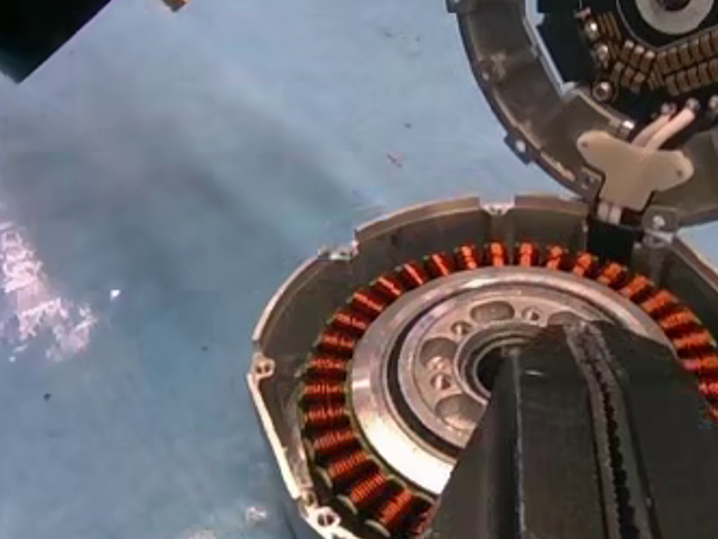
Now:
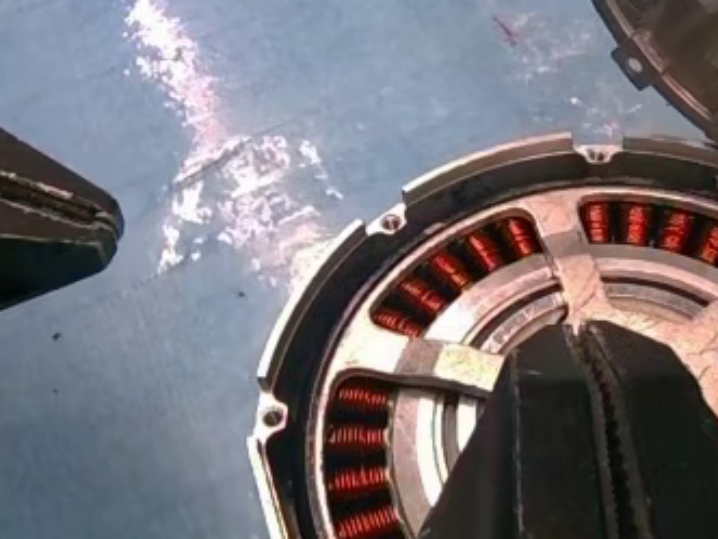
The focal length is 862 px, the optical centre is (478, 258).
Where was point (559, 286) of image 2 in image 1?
[477, 295]
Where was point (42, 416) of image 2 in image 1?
[48, 449]
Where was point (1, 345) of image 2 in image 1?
[6, 400]
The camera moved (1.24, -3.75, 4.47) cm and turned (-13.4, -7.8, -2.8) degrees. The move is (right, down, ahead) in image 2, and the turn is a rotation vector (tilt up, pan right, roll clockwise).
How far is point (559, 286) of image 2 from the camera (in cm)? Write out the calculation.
In image 1: (477, 295)
Lens distortion: small
Without the rotation = (477, 295) rotated by (13.4, 7.8, 2.8) degrees = (600, 93)
Parallax in y = 93 − 286 = -193 px
Pixels from centre = 93 − 258 = -165 px
Depth = (focal length × move down − pixels from centre × move ahead) ÷ parallax = (862 × (-3.75) − (-165) × 4.47) ÷ (-193) = (-3232.5 − (-737.55)) ÷ (-193) = -2494.95 ÷ (-193) = 12.9 cm
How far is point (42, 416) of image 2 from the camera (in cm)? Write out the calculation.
In image 1: (48, 449)
Lens distortion: small
Without the rotation = (48, 449) rotated by (13.4, 7.8, 2.8) degrees = (190, 223)
Parallax in y = 223 − 416 = -193 px
Pixels from centre = 223 − 258 = -35 px
Depth = (focal length × move down − pixels from centre × move ahead) ÷ parallax = (862 × (-3.75) − (-35) × 4.47) ÷ (-193) = (-3232.5 − (-156.45)) ÷ (-193) = -3076.05 ÷ (-193) = 15.9 cm
